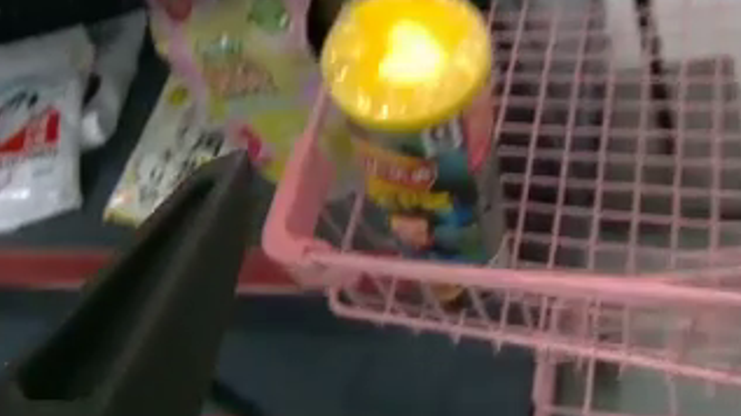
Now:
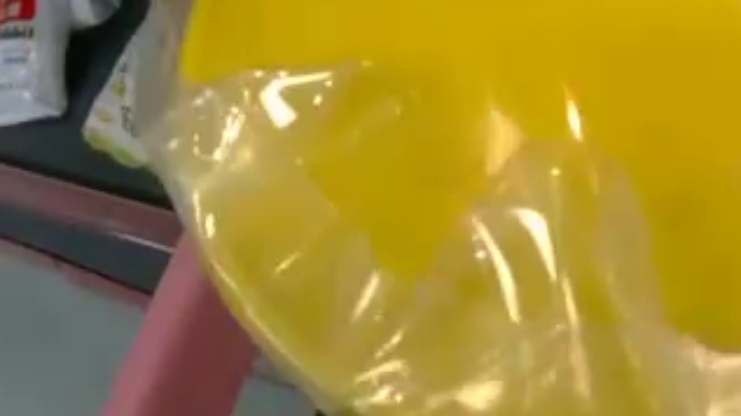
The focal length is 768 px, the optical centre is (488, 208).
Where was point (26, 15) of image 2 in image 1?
[51, 140]
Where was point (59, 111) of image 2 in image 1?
[79, 204]
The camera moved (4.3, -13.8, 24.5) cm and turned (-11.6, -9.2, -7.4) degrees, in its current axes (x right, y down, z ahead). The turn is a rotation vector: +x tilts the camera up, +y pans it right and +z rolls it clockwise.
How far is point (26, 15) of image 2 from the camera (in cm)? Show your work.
Same point in image 1: (51, 140)
Lens distortion: small
Without the rotation = (51, 140) rotated by (11.6, 9.2, 7.4) degrees = (208, -58)
Disparity in x = 208 - 26 = 182 px
Pixels from centre = 208 - 488 = -280 px
Depth = (focal length * move right - pixels from centre * move ahead) / disparity = (768 * 4.3 - (-280) * 24.5) / 182 = (3302.4 - (-6860)) / 182 = 10162.4 / 182 = 55.8 cm
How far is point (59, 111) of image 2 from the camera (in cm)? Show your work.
Same point in image 1: (79, 204)
Lens distortion: small
Without the rotation = (79, 204) rotated by (11.6, 9.2, 7.4) degrees = (231, 9)
Disparity in x = 231 - 59 = 172 px
Pixels from centre = 231 - 488 = -257 px
Depth = (focal length * move right - pixels from centre * move ahead) / disparity = (768 * 4.3 - (-257) * 24.5) / 172 = (3302.4 - (-6296.5)) / 172 = 9598.9 / 172 = 55.8 cm
